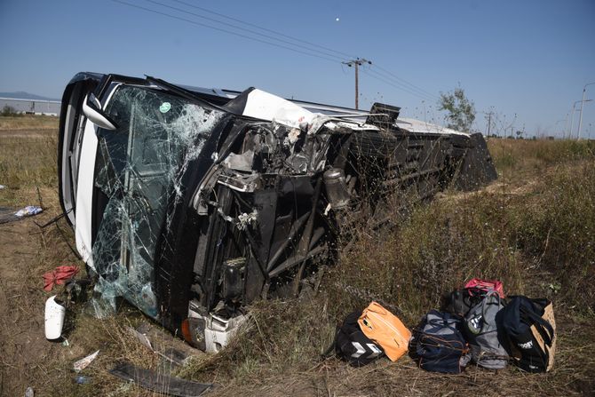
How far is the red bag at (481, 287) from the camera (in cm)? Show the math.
Edges: (463, 286), (503, 290)
Physical span: about 32.4 cm
Span in pixels = sqrt((503 - 463)^2 + (290 - 286)^2) = 40 px
Focal length: about 380 px
Depth = focal length * physical span / span in pixels = 380 * 32.4 / 40 = 307.8 cm
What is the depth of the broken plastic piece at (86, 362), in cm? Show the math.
Edges: (72, 368), (99, 353)
Physical span: about 25.2 cm
Span in pixels = sqrt((99 - 72)^2 + (368 - 353)^2) = 31 px
Depth = focal length * physical span / span in pixels = 380 * 25.2 / 31 = 308.9 cm
